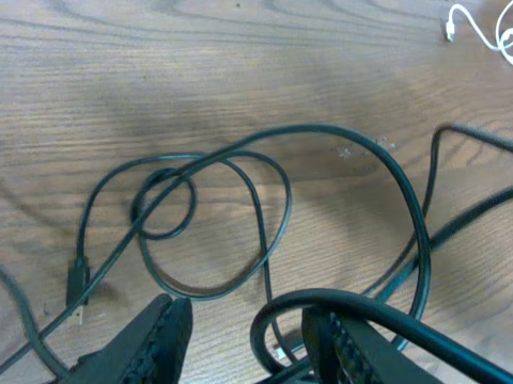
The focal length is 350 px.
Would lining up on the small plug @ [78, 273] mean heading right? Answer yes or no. no
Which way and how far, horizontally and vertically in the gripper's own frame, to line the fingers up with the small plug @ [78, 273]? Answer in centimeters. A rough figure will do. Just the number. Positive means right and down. [-12, 9]
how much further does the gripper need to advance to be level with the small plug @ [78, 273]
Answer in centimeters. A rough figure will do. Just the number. 13
